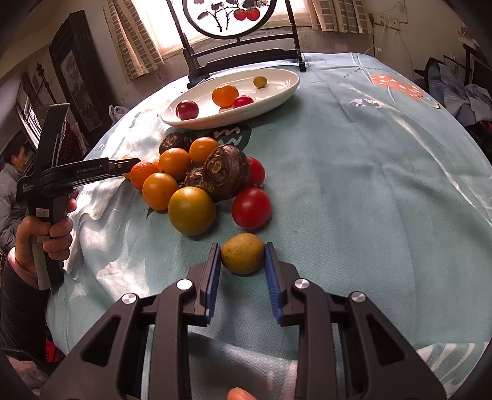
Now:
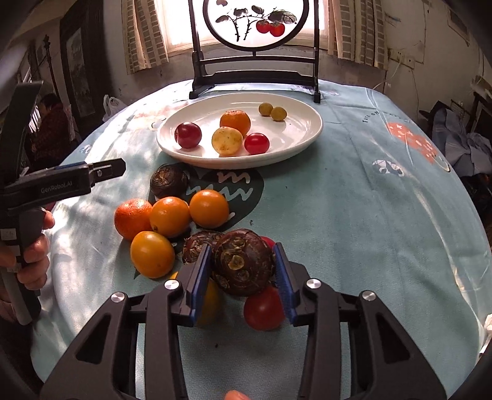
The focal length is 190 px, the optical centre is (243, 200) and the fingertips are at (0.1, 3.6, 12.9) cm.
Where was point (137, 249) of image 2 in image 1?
[147, 187]
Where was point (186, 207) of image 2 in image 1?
[186, 154]
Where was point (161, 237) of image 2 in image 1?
[166, 174]
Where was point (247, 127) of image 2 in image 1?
[235, 95]
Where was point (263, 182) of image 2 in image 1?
[251, 130]
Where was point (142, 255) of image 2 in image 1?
[151, 190]
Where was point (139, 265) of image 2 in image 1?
[149, 200]
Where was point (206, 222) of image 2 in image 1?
[202, 159]
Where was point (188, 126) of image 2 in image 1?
[186, 103]
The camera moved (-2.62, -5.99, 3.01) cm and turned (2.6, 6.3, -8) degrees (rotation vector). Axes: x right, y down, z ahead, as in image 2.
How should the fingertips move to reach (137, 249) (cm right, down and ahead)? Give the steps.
In image 1: (147, 187)
Lens distortion: too large to triangulate
Estimated depth ≈ 13.1 cm
Right of the camera ≈ -8.5 cm
Down from the camera ≈ 3.9 cm
From the fingertips = (right, down, depth) − fingertips = (-8.5, 3.9, 13.1) − (0.1, 3.6, 12.9) = (-8.6, 0.3, 0.2) cm
Between the fingers? no
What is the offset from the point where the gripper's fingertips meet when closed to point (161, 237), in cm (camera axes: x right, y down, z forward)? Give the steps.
In image 1: (166, 174)
Lens distortion: too large to triangulate
Estimated depth ≈ 14.2 cm
Right of the camera ≈ -6.7 cm
Down from the camera ≈ 2.9 cm
From the fingertips = (right, down, depth) − fingertips = (-6.7, 2.9, 14.2) − (0.1, 3.6, 12.9) = (-6.8, -0.7, 1.3) cm
Between the fingers? no
